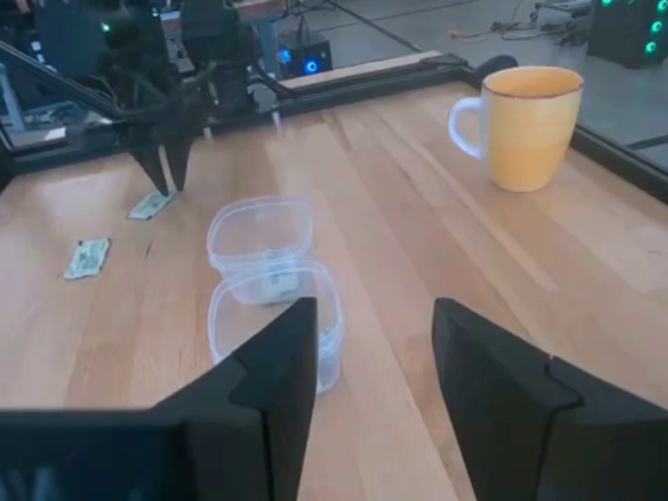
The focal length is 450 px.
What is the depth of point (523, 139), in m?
0.419
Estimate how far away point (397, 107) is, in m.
0.706
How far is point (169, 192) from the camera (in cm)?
56.7
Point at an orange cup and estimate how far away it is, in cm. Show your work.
Position in the image: (526, 105)
Edges: (452, 108), (570, 138)
Size in the image = sqrt((570 - 452)^2 + (138 - 108)^2) = 122 px
Actual size: about 11.5 cm
Depth = focal length * actual size / size in the image = 450 * 11.5 / 122 = 42.4 cm
